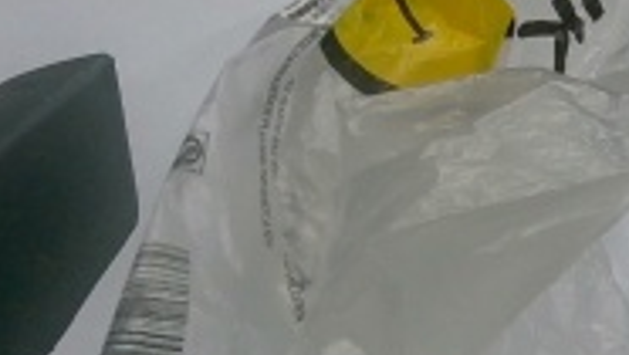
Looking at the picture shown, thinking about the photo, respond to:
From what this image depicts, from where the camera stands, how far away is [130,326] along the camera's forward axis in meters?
0.19

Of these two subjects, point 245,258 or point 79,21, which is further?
point 79,21

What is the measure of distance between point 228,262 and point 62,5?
0.21m

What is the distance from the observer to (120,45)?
35.4cm

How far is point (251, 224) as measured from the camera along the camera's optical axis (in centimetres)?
23.1

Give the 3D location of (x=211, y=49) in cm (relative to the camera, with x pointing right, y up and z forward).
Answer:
(-4.7, 6.1, 35.4)

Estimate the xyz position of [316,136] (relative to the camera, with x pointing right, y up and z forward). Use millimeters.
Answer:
(1, 12, 219)

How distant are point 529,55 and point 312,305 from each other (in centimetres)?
10.1

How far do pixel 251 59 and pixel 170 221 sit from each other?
6.4cm

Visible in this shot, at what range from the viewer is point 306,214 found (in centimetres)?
22.5

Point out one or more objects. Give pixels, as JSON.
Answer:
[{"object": "bag", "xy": [529, 204]}]

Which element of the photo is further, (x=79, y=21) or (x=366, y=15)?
(x=79, y=21)

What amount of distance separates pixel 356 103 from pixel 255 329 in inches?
2.76

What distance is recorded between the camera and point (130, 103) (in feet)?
1.06

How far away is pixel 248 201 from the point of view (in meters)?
0.23

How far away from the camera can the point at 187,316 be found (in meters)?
0.20

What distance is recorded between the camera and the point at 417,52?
0.676ft
